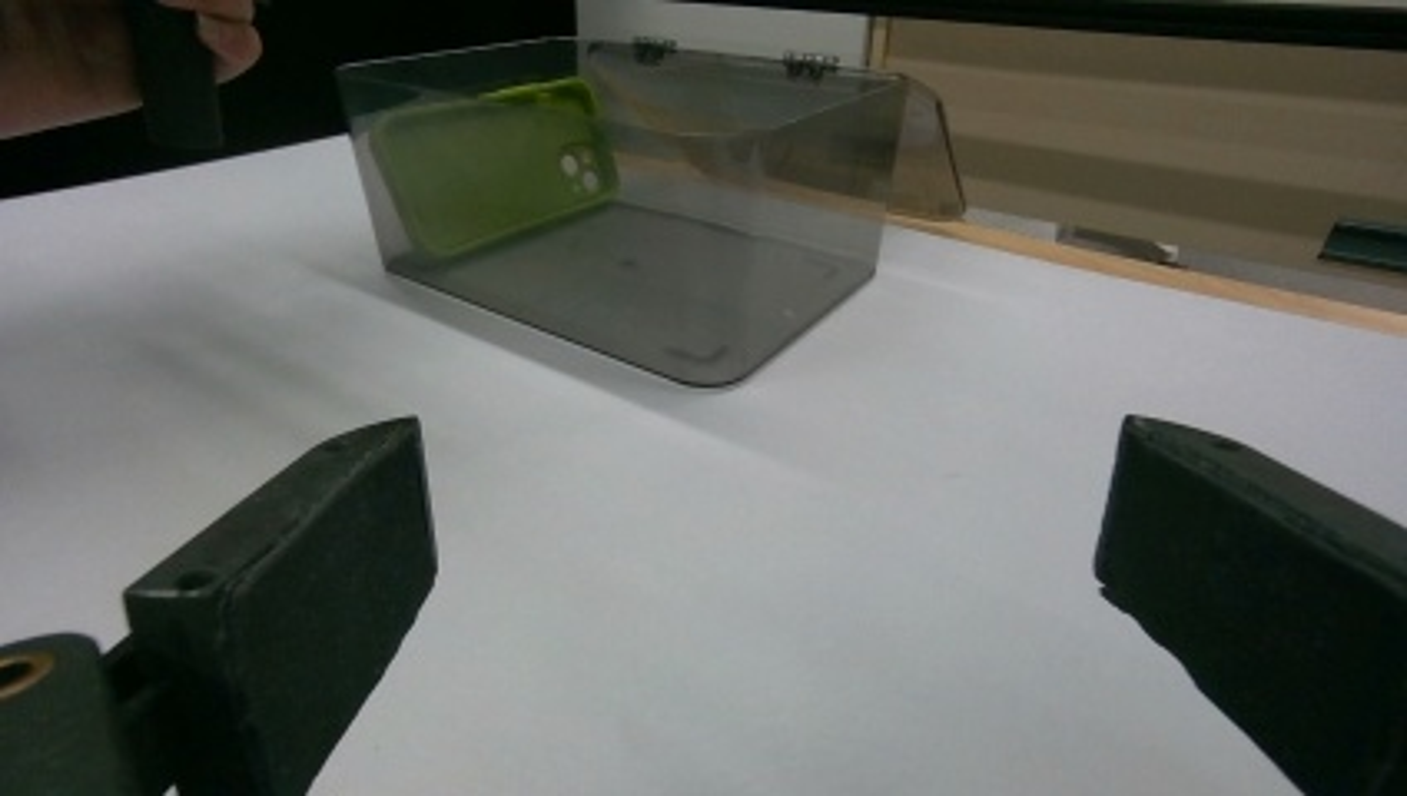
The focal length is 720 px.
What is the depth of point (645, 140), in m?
0.243
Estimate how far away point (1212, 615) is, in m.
0.079
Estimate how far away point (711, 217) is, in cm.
24.8
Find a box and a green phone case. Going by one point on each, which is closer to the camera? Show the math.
Box: at (628, 190), depth ≈ 25.7 cm
Green phone case: at (496, 160), depth ≈ 29.0 cm
Comparison: 25.7 < 29.0
Closer: box
